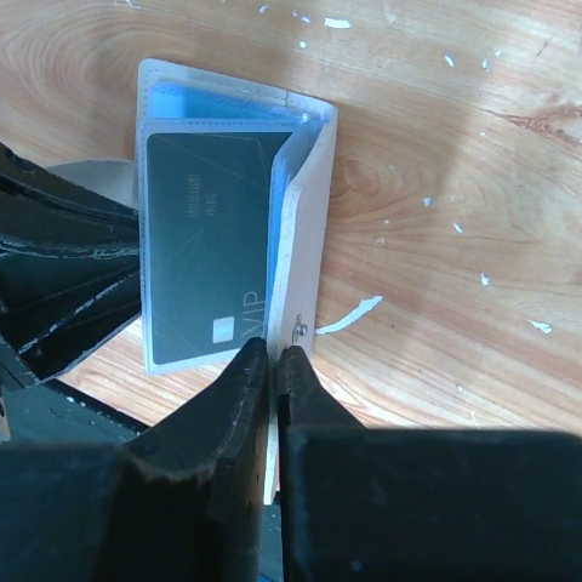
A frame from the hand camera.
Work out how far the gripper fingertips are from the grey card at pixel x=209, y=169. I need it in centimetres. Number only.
6.5
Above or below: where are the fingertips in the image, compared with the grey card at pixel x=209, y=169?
below
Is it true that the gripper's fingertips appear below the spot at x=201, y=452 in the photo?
no
